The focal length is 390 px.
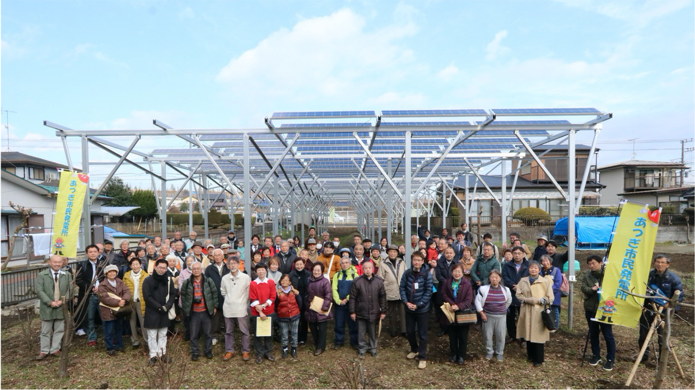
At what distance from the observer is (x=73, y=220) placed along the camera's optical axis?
234 inches

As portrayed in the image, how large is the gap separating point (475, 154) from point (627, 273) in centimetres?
547

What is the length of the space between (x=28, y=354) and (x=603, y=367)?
808 centimetres

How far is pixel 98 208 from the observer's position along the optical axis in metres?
21.4

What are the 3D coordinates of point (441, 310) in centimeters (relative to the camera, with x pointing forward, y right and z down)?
(532, 129, 159)

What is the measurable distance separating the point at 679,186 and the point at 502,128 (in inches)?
1384

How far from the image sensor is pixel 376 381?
477cm

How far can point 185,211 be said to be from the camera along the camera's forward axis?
56125mm

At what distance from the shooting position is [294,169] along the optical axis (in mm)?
13367

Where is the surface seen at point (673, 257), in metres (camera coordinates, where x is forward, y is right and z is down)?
(15.14, 12.82, 2.46)

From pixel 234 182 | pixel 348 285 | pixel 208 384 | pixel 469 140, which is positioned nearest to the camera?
pixel 208 384

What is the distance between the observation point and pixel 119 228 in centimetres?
2986

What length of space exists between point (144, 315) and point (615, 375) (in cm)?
615

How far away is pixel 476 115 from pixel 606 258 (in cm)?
299

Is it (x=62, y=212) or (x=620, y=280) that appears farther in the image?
(x=62, y=212)

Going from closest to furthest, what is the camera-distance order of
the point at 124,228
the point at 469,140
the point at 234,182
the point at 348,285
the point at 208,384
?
the point at 208,384, the point at 348,285, the point at 469,140, the point at 234,182, the point at 124,228

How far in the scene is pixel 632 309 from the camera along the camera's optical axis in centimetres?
468

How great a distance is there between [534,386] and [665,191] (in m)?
28.7

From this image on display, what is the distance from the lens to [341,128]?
23.7 feet

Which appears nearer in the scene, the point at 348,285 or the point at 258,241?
the point at 348,285

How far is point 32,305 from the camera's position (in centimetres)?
831

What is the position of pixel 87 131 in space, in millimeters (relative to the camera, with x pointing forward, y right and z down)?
(7504, -5069, -1232)

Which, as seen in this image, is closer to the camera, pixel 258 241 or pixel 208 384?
pixel 208 384
